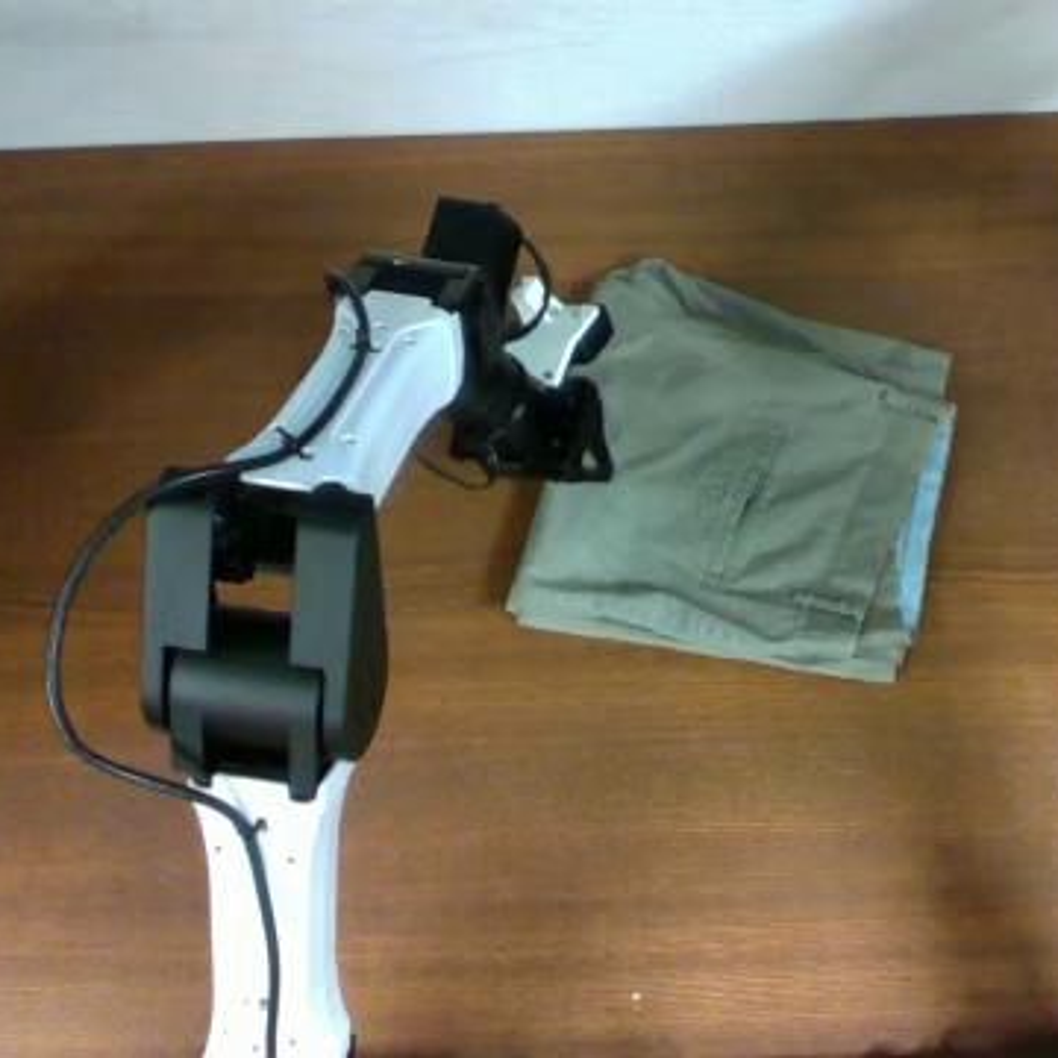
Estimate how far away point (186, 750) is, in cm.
58.5
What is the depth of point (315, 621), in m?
0.562
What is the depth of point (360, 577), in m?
0.561
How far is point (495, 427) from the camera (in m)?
0.849
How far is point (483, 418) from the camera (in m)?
0.839
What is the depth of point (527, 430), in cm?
86.6
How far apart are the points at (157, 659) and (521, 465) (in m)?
0.348
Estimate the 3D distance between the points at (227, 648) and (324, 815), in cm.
9.7
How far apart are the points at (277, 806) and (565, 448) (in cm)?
34.3
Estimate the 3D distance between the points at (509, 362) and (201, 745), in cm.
34.3
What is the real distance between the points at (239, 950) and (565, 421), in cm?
38.8
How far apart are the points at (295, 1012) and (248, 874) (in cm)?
8.2
